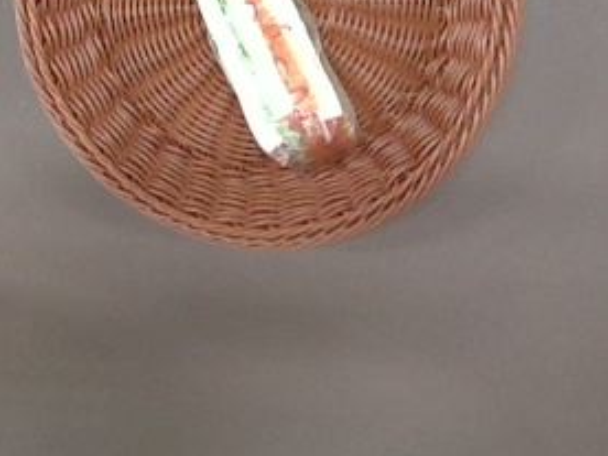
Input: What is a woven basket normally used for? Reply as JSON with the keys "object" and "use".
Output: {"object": "woven basket", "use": "holding or carrying items"}
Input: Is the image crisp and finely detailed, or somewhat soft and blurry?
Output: Somewhat soft and blurry.
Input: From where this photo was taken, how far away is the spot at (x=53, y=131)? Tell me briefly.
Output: 575 mm or so.
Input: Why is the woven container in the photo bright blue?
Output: It isn't blue; it's reddish-brown.
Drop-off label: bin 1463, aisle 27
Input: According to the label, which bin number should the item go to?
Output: The item should go to bin 1463.
